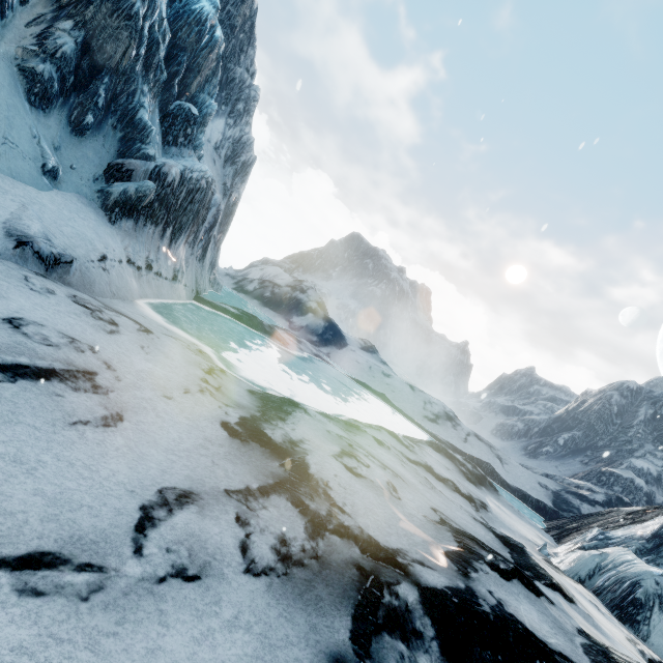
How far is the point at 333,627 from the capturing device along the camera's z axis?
10.5 ft

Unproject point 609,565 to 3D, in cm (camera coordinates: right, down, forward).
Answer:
(910, 764, 1084)

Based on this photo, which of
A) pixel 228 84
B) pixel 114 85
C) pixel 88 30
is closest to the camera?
pixel 88 30

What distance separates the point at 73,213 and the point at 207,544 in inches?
434

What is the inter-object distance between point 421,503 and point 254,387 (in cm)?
580

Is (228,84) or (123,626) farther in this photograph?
(228,84)

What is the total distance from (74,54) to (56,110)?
1.78 meters

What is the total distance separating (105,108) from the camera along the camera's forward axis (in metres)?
11.5

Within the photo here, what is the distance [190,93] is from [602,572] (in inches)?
985

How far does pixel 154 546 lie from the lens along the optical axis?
118 inches

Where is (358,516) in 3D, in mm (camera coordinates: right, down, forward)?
(413, 2783, 4988)

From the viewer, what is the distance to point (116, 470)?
3.63 meters

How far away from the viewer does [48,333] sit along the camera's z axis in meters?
5.10

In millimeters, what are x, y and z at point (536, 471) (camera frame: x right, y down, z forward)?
(24109, 16541, 39062)

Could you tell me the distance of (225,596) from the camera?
2969 mm

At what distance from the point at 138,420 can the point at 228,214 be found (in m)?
27.0

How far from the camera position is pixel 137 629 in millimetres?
2365

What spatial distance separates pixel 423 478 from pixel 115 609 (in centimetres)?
921

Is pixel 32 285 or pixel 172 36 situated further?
pixel 172 36

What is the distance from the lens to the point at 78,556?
8.38 feet

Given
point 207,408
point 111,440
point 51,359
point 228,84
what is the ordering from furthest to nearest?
point 228,84 > point 207,408 > point 51,359 > point 111,440

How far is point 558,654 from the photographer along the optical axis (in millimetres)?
4082

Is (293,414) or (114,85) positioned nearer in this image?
(293,414)
